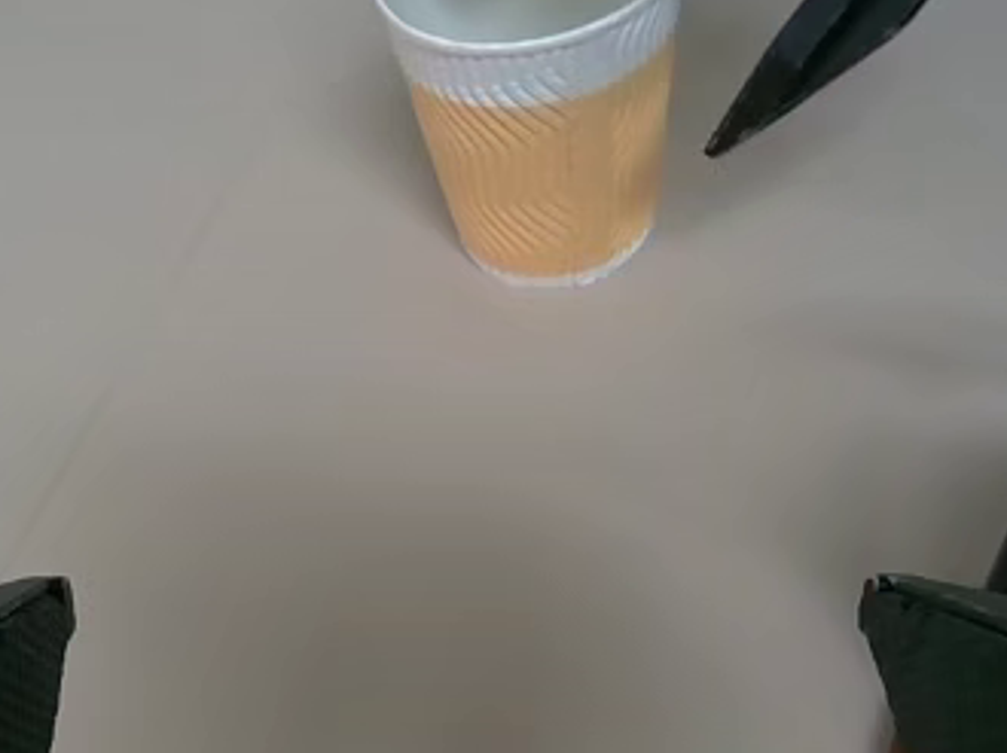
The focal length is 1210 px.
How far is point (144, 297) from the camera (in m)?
0.363
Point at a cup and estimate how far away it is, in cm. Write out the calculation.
Location: (532, 108)
Endpoints: (418, 115), (672, 30)
Size in pixels = sqrt((672 - 418)^2 + (115 - 30)^2) = 268 px
Real size: about 6.0 cm
Distance from the camera = focal length * real size / size in pixels = 1210 * 6.0 / 268 = 27.1 cm
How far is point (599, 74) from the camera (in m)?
0.264
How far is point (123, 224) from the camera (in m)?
0.383
